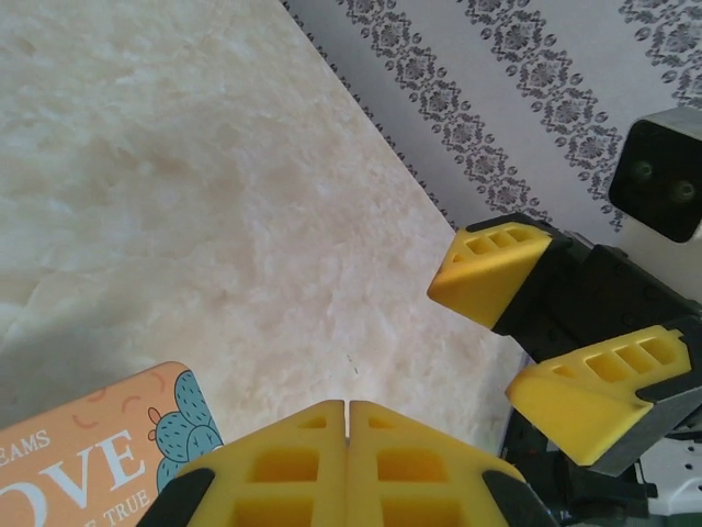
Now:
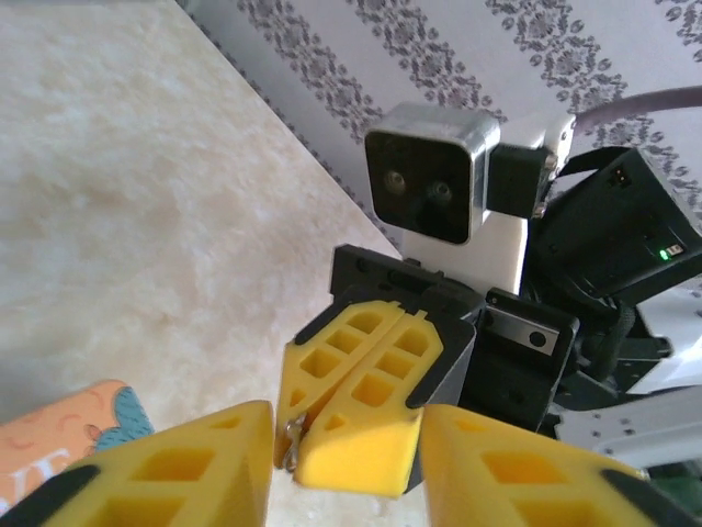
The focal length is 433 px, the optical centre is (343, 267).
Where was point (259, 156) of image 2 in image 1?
[323, 128]
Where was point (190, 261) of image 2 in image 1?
[250, 237]
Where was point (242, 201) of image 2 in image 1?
[305, 175]
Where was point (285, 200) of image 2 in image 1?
[348, 176]
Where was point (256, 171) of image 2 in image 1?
[319, 144]
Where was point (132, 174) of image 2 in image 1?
[196, 141]
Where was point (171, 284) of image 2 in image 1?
[231, 260]
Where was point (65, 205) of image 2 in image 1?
[131, 172]
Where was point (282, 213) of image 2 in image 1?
[344, 190]
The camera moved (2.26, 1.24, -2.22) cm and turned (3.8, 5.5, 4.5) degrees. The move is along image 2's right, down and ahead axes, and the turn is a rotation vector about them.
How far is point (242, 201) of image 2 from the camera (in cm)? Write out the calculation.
Same point in image 1: (305, 175)
Lens distortion: small
Corrected for the turn = (305, 175) rotated by (-3.8, -5.5, -4.5) degrees = (257, 208)
Shift in x = 257 - 242 = 15 px
Pixels from centre = 257 - 343 = -86 px
Depth = (focal length · move right - pixels from centre · move ahead) / shift = (433 · 2.26 - (-86) · (-2.22)) / 15 = (978.58 - 190.92) / 15 = 787.66 / 15 = 52.5 cm
